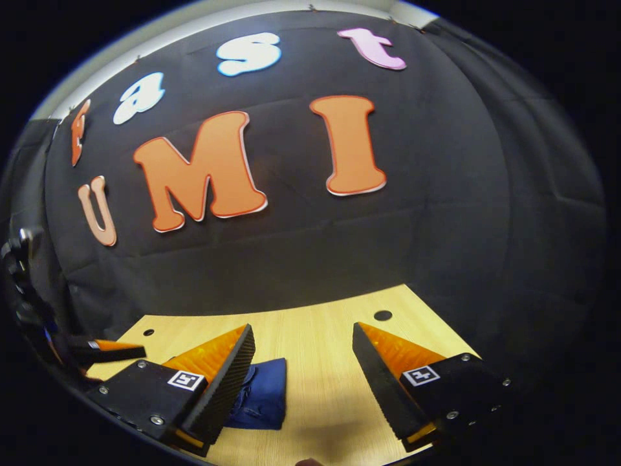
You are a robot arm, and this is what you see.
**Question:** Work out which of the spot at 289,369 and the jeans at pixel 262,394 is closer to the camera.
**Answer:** jeans at pixel 262,394

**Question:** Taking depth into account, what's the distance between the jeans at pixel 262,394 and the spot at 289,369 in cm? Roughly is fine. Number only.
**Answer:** 10

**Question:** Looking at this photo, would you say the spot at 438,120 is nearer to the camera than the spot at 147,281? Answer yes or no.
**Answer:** yes

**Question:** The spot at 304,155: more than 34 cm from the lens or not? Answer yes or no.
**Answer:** yes

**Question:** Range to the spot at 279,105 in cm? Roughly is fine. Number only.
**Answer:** 48

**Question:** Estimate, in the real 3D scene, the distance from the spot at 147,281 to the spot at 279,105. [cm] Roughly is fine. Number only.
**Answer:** 83

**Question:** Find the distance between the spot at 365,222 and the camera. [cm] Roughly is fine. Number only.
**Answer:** 59

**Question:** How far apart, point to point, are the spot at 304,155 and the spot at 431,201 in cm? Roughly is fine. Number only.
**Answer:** 41

